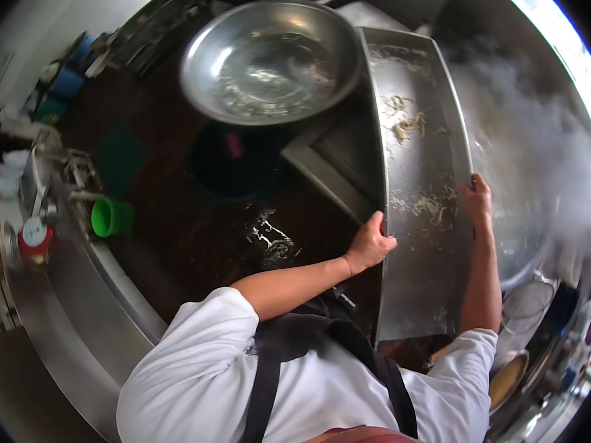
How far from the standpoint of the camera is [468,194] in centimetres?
40.7

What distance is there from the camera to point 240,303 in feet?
1.07

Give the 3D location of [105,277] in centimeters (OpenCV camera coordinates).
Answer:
(-75.2, 22.3, 65.3)

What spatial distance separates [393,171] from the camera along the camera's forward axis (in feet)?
1.71

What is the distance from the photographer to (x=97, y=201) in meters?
1.17

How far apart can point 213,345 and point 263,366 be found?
0.205ft

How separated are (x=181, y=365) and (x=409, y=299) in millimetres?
527

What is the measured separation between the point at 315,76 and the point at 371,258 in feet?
2.38

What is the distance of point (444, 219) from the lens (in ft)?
1.63

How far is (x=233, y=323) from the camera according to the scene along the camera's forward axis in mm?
279

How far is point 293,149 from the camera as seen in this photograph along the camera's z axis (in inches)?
25.94

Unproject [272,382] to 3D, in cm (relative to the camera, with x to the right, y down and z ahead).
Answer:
(-2.1, 16.7, 19.3)

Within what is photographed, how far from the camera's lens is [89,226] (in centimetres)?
138.0

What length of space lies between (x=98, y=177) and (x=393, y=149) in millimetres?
2038

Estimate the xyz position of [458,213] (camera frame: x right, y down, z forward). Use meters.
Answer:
(0.431, -0.023, 0.489)

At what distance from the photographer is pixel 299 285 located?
0.39 m

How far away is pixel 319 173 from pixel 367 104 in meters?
0.26

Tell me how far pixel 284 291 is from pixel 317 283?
0.06 metres
